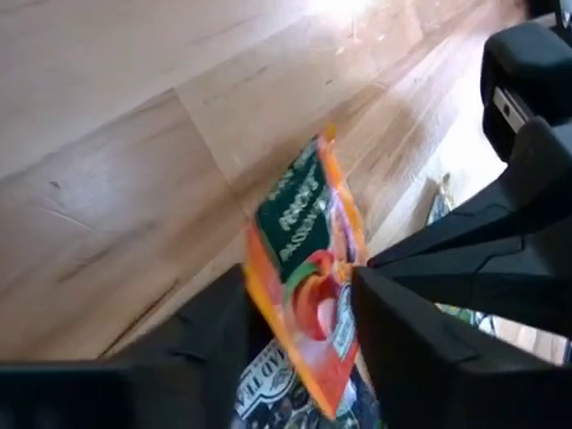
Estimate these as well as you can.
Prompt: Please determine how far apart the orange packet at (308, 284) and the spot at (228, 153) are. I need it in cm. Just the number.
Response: 4.3

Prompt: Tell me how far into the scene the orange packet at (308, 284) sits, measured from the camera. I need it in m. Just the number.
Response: 0.111

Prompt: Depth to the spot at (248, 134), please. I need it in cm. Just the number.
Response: 11.1

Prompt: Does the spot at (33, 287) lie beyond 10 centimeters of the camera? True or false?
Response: false

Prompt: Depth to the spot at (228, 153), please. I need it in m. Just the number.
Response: 0.106

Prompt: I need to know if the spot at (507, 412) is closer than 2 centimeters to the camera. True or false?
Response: false

